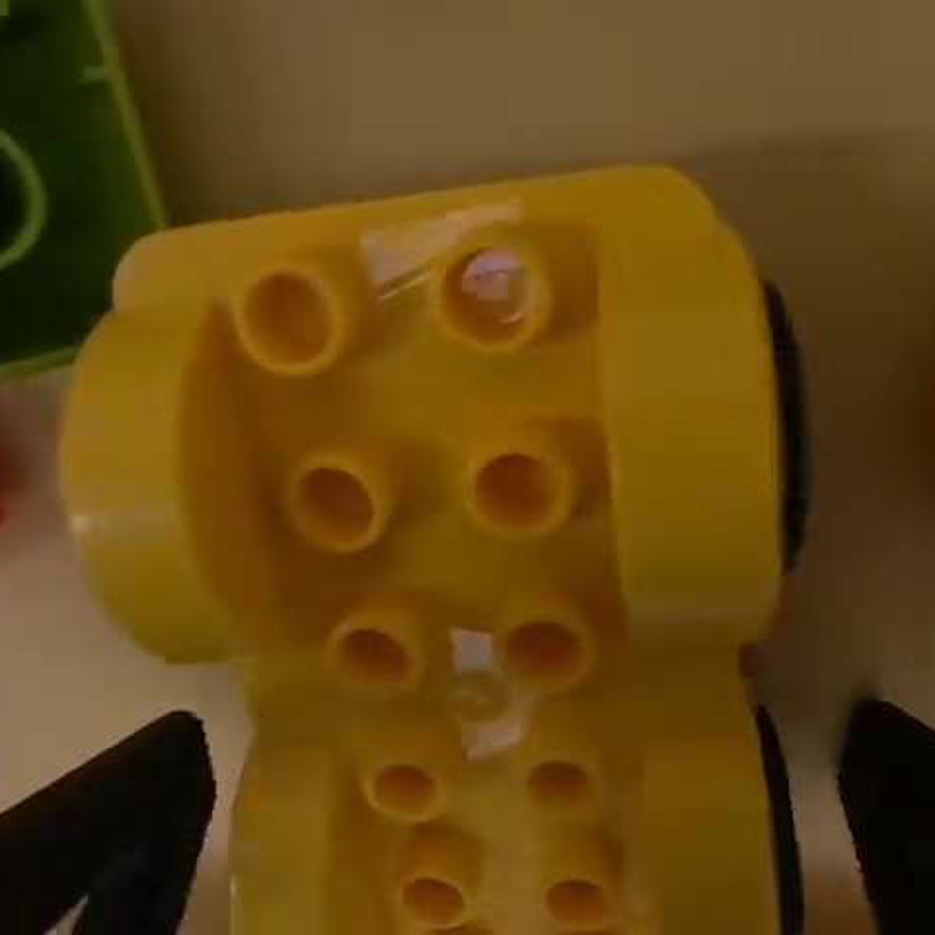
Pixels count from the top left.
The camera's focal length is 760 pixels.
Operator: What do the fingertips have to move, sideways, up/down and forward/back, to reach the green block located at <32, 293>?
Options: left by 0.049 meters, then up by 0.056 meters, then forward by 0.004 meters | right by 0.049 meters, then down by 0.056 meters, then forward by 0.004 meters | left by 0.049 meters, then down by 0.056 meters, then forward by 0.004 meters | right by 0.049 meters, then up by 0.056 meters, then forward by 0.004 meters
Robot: left by 0.049 meters, then up by 0.056 meters, then forward by 0.004 meters
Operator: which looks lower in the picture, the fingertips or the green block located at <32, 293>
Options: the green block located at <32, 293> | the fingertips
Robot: the fingertips
